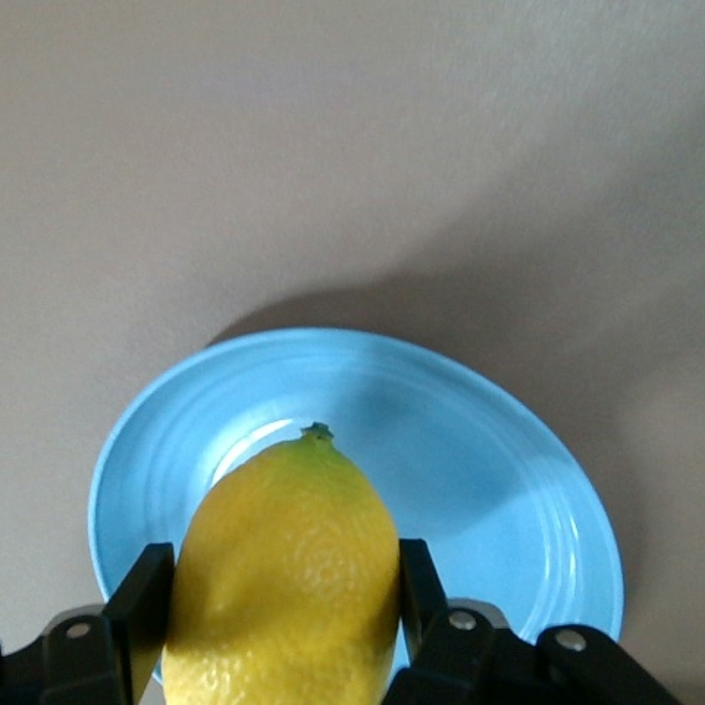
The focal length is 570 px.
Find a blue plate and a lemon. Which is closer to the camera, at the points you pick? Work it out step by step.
Blue plate: pixel (497, 485), depth ≈ 19.5 cm
Lemon: pixel (285, 573), depth ≈ 12.8 cm
Comparison: 12.8 < 19.5
Closer to the camera: lemon
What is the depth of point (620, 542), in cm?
20.4
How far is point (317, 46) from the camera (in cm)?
17.5
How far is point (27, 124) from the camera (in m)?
0.20
